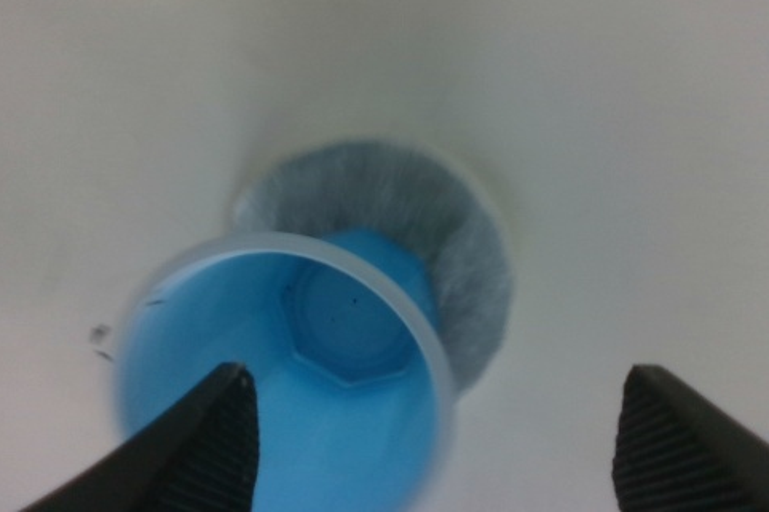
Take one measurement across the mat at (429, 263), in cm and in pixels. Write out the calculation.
Physical size ≈ 7.8 cm
Endpoints: (288, 159), (506, 320)
Size in pixels = √((506 - 288)² + (320 - 159)²) = 271 px
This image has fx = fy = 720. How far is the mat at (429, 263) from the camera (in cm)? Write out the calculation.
Depth = focal length · physical size / size in pixels = 720 · 7.8 / 271 = 20.7 cm
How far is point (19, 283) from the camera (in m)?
0.229
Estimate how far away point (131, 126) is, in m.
0.213
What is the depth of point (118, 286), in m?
0.224
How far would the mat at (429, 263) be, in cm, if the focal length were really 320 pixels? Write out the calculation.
Depth = focal length · physical size / size in pixels = 320 · 7.8 / 271 = 9.2 cm
